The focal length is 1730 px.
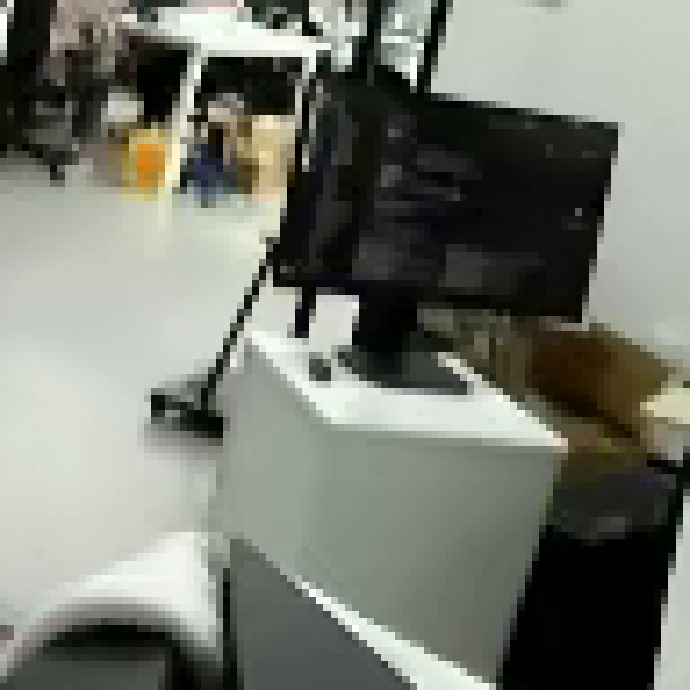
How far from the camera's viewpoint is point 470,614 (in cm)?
292.3

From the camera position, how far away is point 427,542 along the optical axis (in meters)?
2.851

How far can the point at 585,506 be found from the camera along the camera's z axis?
3189 millimetres

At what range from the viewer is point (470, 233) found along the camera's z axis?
9.249 ft

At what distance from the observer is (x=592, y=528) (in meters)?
3.080

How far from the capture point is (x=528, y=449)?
2.852 metres

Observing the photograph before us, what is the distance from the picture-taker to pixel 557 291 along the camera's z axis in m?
2.896

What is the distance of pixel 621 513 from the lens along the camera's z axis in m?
3.199
